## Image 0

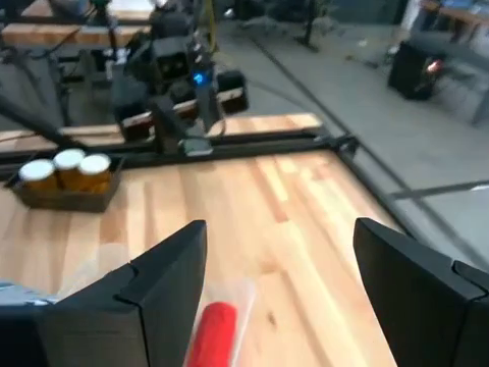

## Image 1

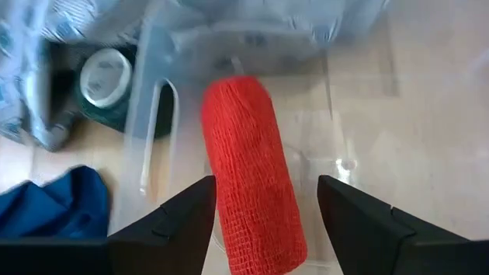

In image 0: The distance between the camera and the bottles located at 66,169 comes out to 552 millimetres.
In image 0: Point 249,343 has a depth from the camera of 407 millimetres.
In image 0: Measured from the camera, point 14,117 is 548 millimetres away.
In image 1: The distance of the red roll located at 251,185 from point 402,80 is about 126 millimetres.
